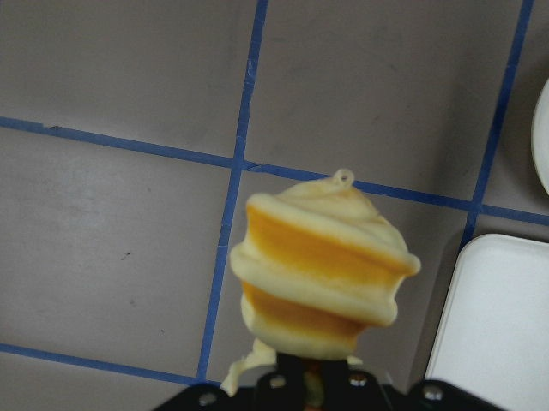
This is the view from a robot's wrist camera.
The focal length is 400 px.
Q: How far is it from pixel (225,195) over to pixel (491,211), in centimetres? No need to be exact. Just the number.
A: 26
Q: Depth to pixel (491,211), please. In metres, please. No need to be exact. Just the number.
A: 0.39
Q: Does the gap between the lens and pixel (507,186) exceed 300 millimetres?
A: Yep
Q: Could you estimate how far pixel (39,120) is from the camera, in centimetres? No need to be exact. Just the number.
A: 38
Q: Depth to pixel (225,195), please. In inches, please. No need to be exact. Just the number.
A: 15
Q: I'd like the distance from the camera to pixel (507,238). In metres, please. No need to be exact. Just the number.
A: 0.39
